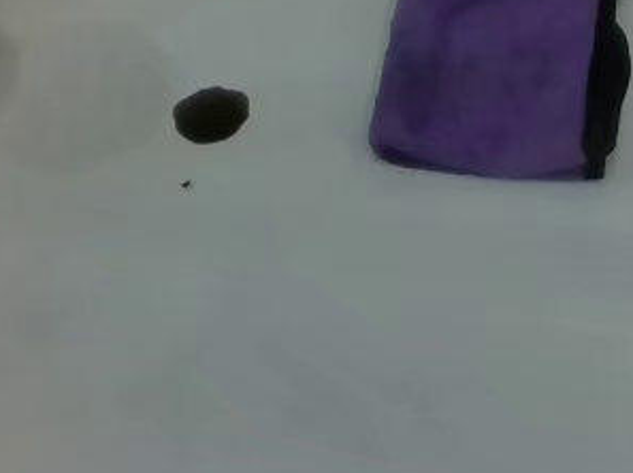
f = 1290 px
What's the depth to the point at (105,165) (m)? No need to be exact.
0.61
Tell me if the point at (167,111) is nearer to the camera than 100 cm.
Yes
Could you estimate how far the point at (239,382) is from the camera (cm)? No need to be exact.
53
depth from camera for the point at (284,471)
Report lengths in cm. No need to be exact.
51
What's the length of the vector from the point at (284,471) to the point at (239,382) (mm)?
45
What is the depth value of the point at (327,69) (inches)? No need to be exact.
24
